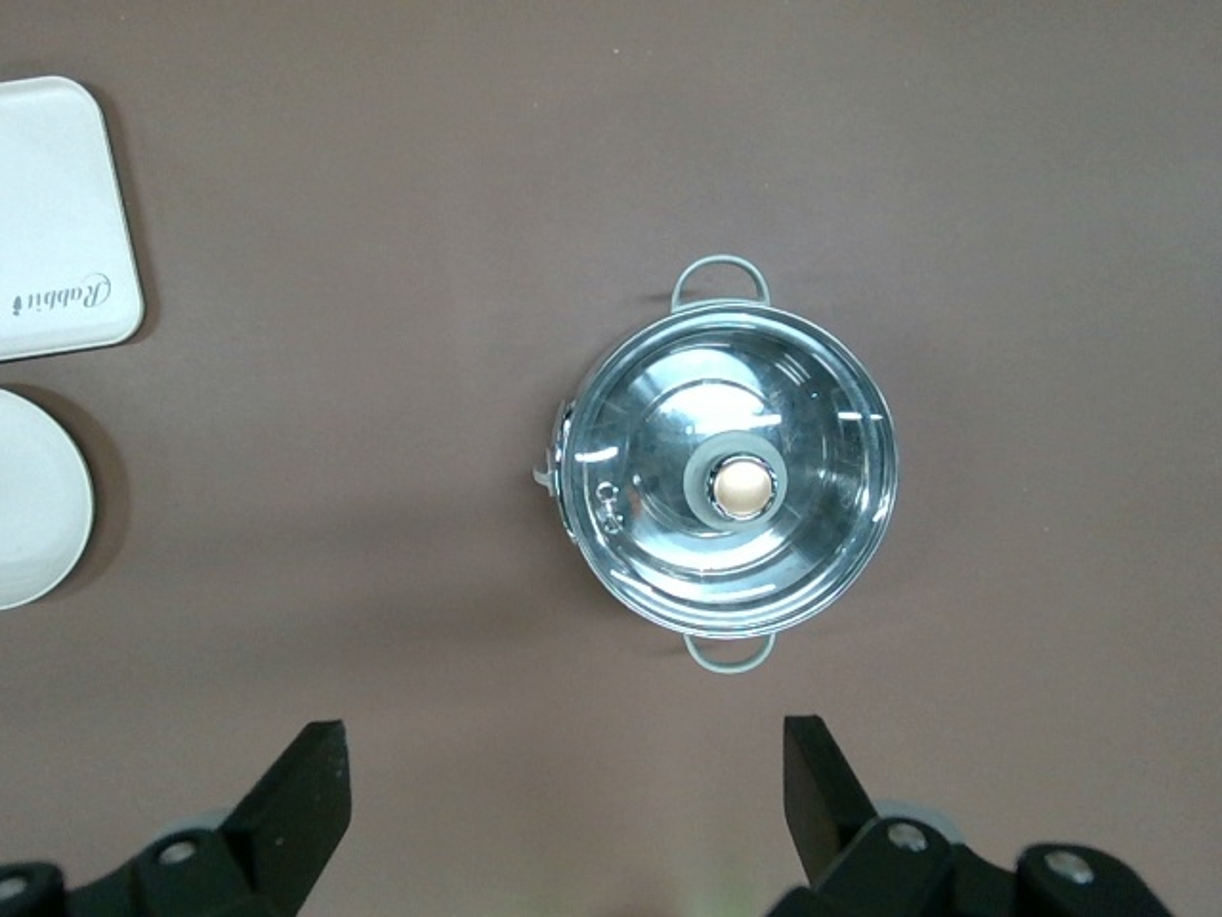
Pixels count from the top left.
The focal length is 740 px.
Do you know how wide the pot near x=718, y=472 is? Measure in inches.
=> 9.6 in
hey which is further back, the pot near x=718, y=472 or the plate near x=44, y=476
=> the plate
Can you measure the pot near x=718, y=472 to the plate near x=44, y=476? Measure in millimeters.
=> 588 mm
